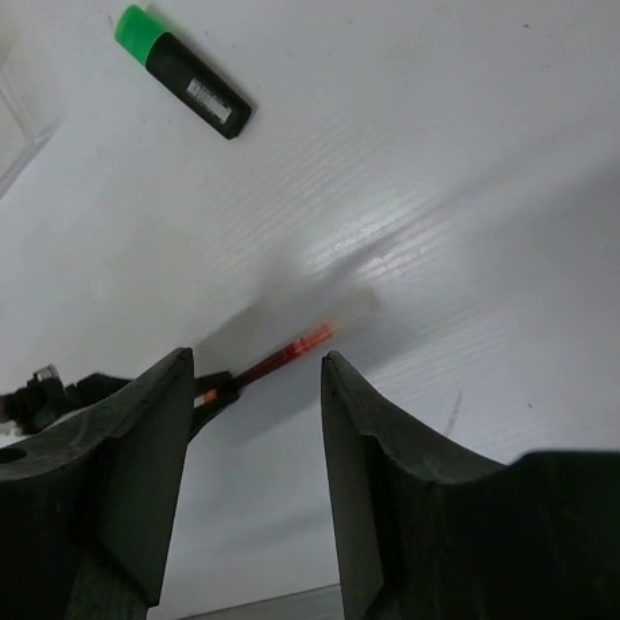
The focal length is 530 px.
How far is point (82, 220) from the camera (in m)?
0.398
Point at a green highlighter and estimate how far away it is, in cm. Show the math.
Pixel: (143, 34)
Opposite edges: (168, 88), (196, 57)
Apparent size = √((196 - 168)² + (88 - 57)²) = 42 px
Actual size ≈ 2.5 cm
Distance from the camera = focal length × actual size / apparent size = 530 × 2.5 / 42 = 31.5 cm
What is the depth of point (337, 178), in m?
0.295
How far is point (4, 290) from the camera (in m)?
0.461
